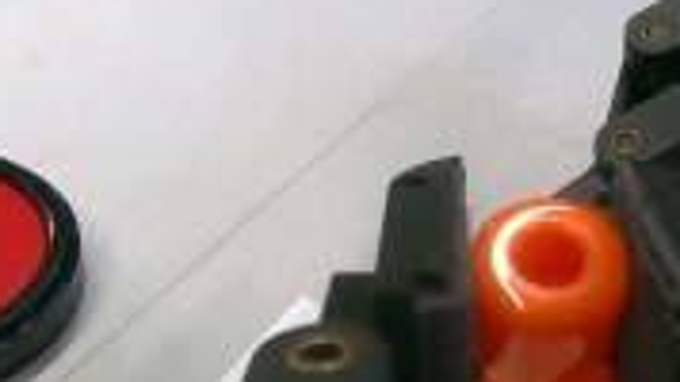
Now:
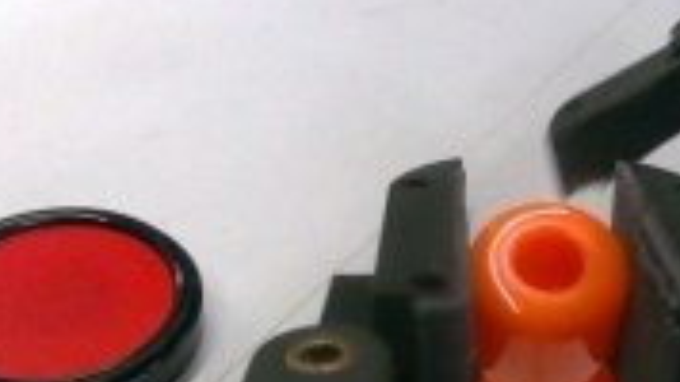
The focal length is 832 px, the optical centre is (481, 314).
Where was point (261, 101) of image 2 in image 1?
[164, 26]
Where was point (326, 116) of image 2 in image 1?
[239, 44]
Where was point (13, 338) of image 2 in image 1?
out of view
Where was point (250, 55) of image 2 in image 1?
out of view
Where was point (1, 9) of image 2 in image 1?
out of view
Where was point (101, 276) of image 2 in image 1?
out of view
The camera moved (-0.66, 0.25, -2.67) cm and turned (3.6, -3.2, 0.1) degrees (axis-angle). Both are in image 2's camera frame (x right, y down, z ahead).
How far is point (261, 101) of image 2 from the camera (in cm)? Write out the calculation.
In image 1: (164, 26)
Lens distortion: small
With the camera's turn undone = (164, 26) rotated by (-3.6, 3.2, -0.1) degrees = (221, 89)
Parallax in x = 221 − 261 = -40 px
Pixels from centre = 221 − 481 = -260 px
Depth = (focal length × move right − pixels from centre × move ahead) ÷ parallax = (832 × (-0.66) − (-260) × (-2.67)) ÷ (-40) = (-549.12 − 694.2) ÷ (-40) = -1243.32 ÷ (-40) = 31.1 cm
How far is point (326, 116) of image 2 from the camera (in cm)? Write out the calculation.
In image 1: (239, 44)
Lens distortion: small
With the camera's turn undone = (239, 44) rotated by (-3.6, 3.2, -0.1) degrees = (292, 104)
Parallax in x = 292 − 326 = -34 px
Pixels from centre = 292 − 481 = -189 px
Depth = (focal length × move right − pixels from centre × move ahead) ÷ parallax = (832 × (-0.66) − (-189) × (-2.67)) ÷ (-34) = (-549.12 − 504.63) ÷ (-34) = -1053.75 ÷ (-34) = 31.0 cm
